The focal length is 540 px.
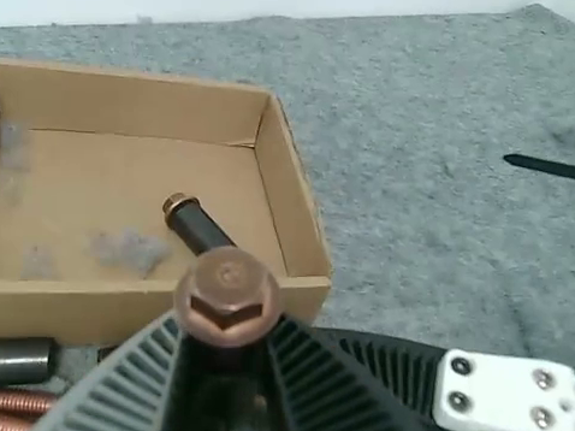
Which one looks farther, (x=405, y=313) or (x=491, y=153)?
(x=491, y=153)

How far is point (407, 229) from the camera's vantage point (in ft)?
1.208

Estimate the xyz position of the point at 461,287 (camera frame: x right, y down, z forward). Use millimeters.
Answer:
(108, 45, 338)

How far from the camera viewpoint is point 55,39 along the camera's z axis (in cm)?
44.7

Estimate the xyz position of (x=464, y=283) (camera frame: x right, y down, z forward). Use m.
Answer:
(0.111, 0.043, 0.341)

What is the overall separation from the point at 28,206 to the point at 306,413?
0.247m

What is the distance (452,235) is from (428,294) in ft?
0.208

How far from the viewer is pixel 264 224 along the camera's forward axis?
32.0 cm

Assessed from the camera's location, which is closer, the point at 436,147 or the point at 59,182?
the point at 59,182

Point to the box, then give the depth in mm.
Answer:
(302, 211), 287 mm

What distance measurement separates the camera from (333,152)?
1.363 feet

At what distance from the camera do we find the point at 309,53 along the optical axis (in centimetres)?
52.7

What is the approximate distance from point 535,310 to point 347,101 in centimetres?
23.3

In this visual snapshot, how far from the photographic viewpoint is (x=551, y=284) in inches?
14.10

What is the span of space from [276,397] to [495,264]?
0.296 meters

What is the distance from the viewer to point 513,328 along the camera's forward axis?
1.054 feet

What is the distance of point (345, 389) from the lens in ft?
0.312

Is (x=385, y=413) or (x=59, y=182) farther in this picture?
(x=59, y=182)

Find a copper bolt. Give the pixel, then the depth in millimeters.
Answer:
(229, 296), 111 millimeters

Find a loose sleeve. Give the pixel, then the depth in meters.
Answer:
(1, 360), 0.210 meters
